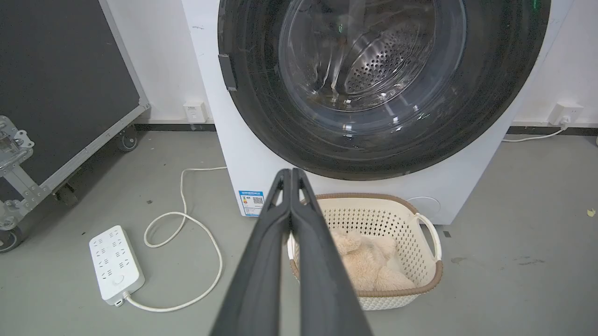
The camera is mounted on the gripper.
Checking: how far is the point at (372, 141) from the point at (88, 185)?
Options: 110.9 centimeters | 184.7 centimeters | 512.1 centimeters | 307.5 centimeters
110.9 centimeters
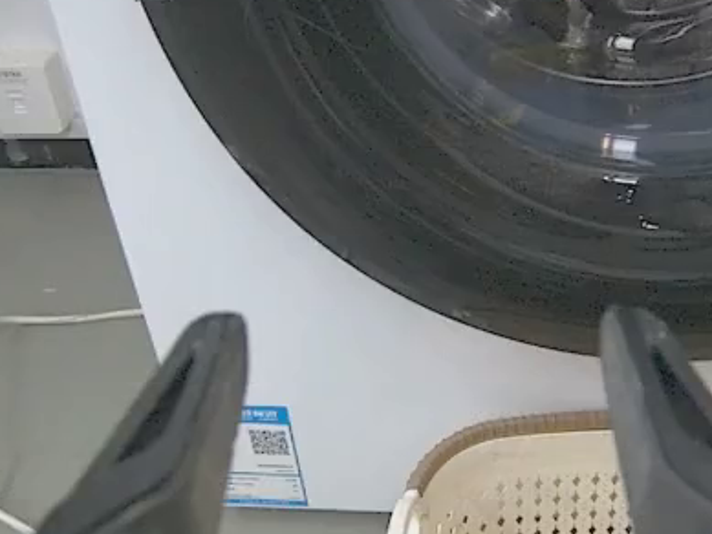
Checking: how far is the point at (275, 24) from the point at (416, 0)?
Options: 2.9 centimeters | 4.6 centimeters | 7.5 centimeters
7.5 centimeters
